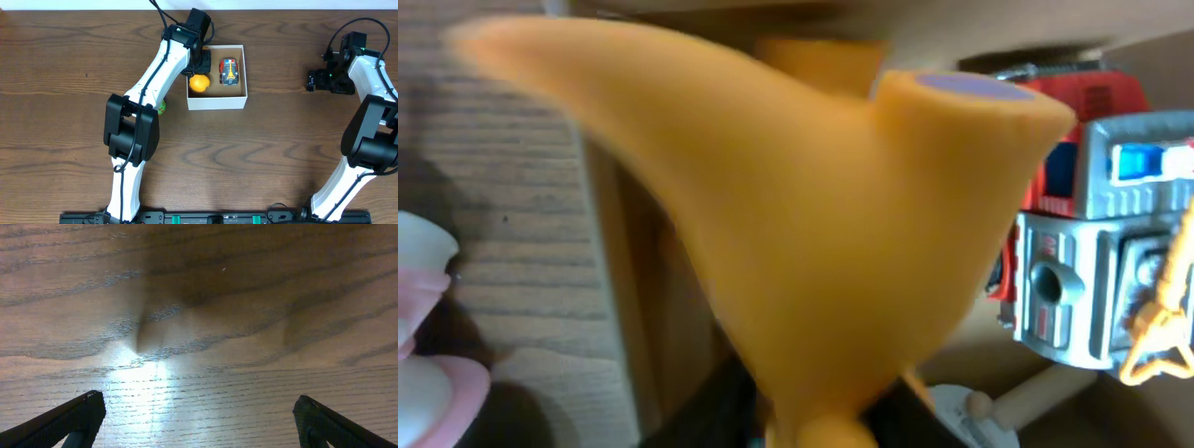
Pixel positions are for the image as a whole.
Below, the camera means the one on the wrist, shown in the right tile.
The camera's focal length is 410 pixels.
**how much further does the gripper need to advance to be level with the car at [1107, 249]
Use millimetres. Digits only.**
31

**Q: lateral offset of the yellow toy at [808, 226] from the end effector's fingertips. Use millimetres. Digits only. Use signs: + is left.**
-3

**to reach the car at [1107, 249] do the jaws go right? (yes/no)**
yes

